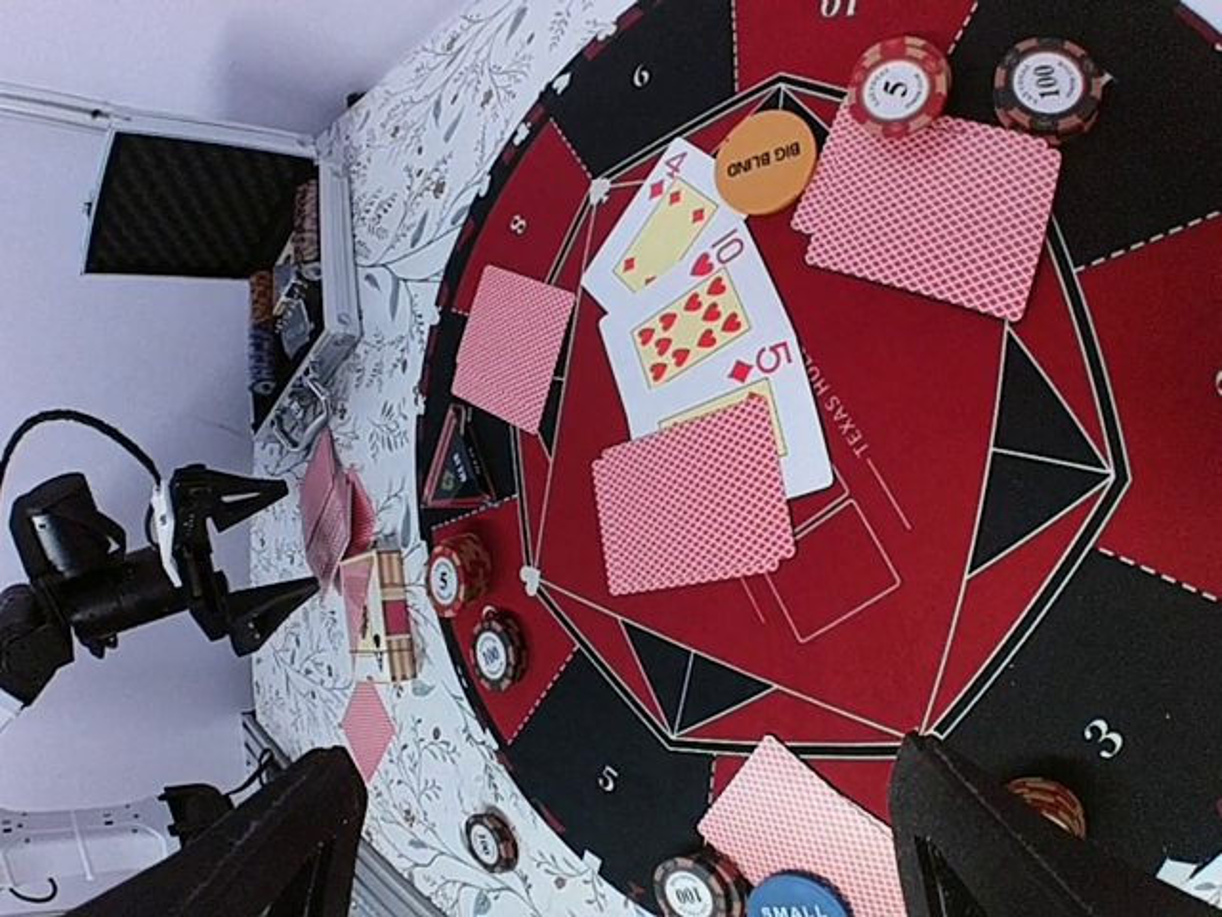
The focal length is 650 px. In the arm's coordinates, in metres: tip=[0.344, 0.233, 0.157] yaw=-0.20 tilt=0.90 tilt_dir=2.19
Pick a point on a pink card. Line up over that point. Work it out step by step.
Pink card: at (936, 211)
Where the gripper would land: (912, 641)
Error right in the image ≈ 0.024 m
Error up in the image ≈ 0.148 m
Image right, in the arm's axes = (cos(yaw), sin(yaw)) = (cos(-0.20), sin(-0.20)) = (0.980, -0.199)
Image up, in the arm's axes = (-sin(yaw), cos(yaw)) = (0.199, 0.980)
Move = error right · image right + error up · image up = 0.024 · (0.980, -0.199) + 0.148 · (0.199, 0.980) = (0.053, 0.140) m
Goal = tip + move = (0.344, 0.233) + (0.053, 0.140) = (0.397, 0.373) m
Distance to move = √(0.053² + 0.140²) = 0.150 m
Lined up to begin with (within 0.02 m)? 0.150 ≥ 0.02, so no
